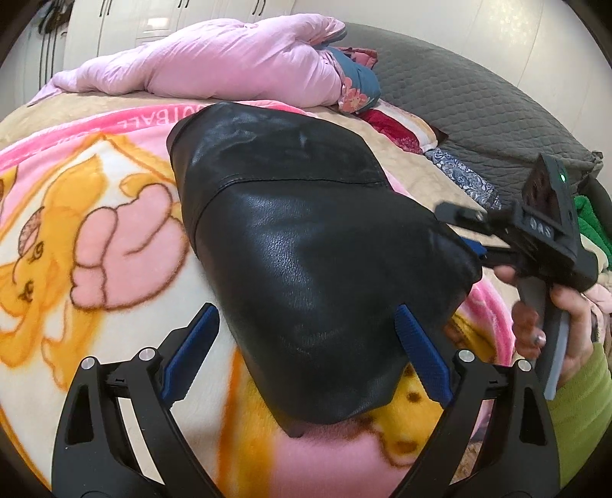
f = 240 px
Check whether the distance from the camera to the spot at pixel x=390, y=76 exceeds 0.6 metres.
Yes
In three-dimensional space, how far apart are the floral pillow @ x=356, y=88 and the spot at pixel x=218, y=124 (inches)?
32.9 inches
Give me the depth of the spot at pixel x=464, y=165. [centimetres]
82.7 centimetres
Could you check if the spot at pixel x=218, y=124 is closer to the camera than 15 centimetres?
No
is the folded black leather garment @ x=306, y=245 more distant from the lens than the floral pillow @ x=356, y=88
No
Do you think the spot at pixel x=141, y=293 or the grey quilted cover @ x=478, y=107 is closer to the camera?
The spot at pixel x=141, y=293
